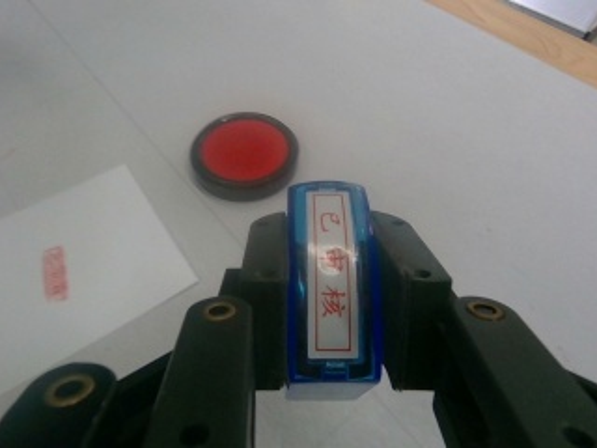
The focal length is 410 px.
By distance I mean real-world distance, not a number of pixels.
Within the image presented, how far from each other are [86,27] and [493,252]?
0.379 m

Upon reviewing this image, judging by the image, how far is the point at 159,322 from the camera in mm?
204

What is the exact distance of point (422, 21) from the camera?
37.4cm

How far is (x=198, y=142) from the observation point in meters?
0.260

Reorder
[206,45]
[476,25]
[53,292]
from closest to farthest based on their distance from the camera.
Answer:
[53,292]
[206,45]
[476,25]

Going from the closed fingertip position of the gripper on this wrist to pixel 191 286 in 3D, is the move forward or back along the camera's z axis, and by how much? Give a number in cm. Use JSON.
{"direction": "forward", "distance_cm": 10.3}

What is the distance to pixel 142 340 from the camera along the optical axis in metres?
0.198

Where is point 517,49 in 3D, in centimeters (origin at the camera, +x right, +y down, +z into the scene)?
(18.9, -15.0, 35.1)

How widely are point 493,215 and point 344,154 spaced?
100 mm

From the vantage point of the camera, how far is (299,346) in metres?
0.079

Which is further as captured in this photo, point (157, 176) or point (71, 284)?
point (157, 176)

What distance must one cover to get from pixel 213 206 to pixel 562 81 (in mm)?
292

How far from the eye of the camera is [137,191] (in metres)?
0.252

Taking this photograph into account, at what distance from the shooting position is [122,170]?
0.860ft

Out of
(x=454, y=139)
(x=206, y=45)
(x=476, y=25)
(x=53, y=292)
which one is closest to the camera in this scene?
(x=53, y=292)

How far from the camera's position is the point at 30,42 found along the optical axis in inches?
13.45

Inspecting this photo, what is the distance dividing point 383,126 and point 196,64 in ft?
0.528

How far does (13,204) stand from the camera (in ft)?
0.803

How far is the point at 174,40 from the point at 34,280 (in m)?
0.235

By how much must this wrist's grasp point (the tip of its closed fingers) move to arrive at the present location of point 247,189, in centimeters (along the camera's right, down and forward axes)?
(-3.7, -2.9, 12.7)

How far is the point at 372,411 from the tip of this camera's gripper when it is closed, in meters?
0.107

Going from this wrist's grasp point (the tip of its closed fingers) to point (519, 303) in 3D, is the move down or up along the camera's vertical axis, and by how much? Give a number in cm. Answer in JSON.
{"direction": "down", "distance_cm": 3.3}

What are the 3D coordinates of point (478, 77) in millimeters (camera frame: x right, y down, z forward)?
(144, -117, 326)

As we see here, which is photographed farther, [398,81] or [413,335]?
[398,81]

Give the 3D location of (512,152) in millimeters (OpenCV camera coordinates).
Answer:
(146, -49, 278)

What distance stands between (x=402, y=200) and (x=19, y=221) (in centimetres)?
23.2

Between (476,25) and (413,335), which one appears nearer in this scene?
(413,335)
